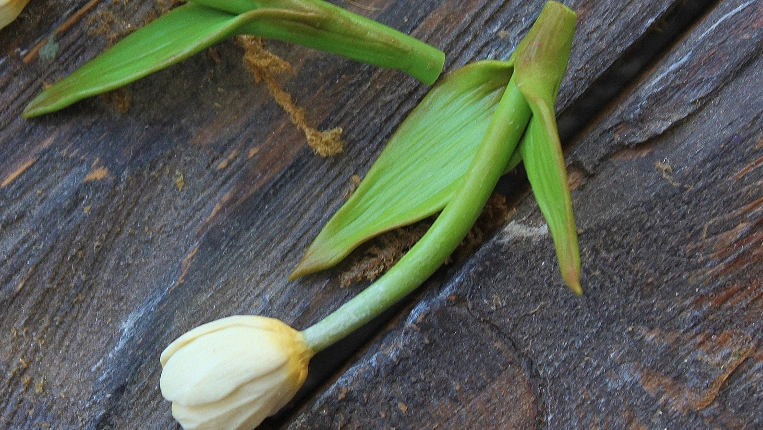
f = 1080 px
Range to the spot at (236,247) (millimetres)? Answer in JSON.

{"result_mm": 181}

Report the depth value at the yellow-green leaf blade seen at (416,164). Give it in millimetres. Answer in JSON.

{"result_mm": 172}

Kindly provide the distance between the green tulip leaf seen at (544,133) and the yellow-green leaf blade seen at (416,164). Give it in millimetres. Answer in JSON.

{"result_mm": 25}

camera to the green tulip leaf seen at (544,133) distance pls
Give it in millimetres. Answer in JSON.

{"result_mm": 154}

